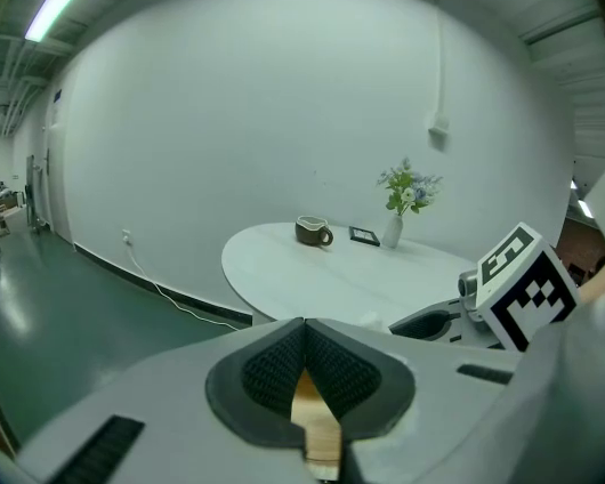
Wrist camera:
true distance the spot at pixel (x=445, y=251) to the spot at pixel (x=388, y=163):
58 centimeters
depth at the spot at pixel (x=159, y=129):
66 centimeters
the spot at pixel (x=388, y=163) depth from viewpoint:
68 centimeters
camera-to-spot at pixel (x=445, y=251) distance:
79 centimeters
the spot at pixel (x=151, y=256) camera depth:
93 centimeters
